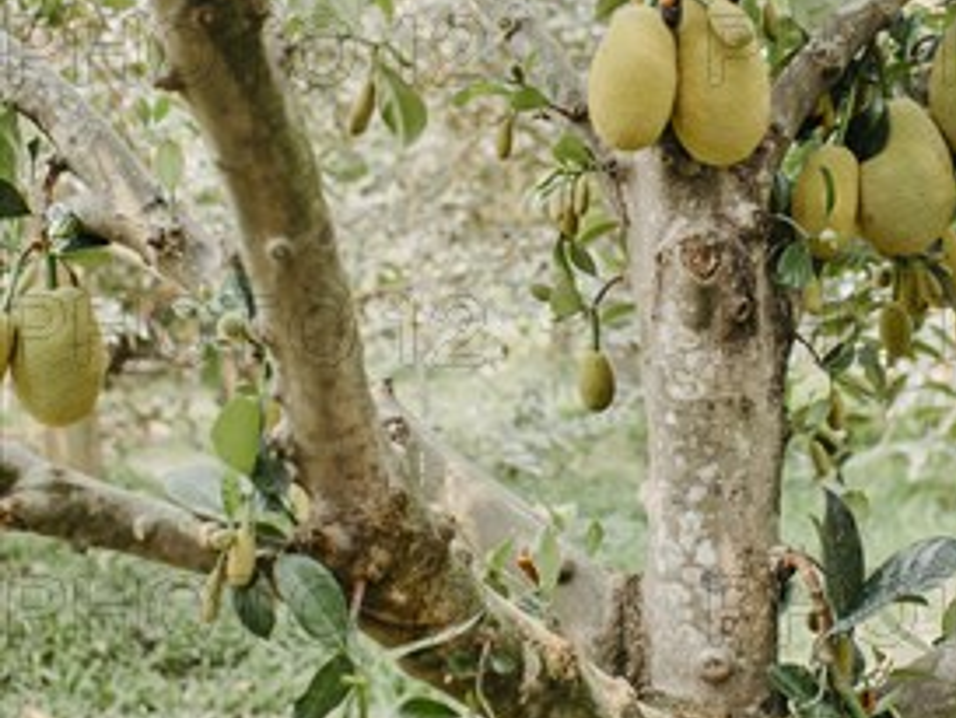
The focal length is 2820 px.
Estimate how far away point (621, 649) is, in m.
4.76
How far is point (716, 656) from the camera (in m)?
4.62
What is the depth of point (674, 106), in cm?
446.8
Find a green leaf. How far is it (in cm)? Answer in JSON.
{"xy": [842, 555], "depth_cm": 457.9}
